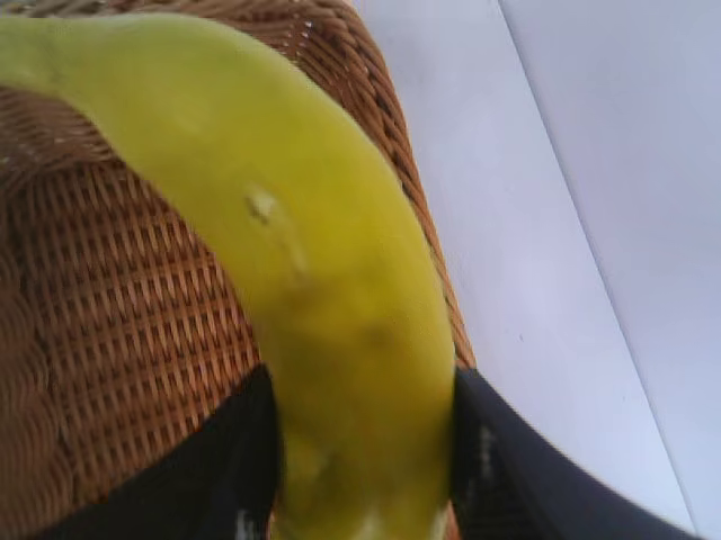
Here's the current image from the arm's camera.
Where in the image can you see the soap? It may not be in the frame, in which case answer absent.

absent

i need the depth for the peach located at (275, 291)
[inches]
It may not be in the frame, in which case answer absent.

absent

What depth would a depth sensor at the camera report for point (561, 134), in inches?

14 inches

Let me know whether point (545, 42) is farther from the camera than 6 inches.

yep

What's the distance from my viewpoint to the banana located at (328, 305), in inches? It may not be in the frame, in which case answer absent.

4 inches

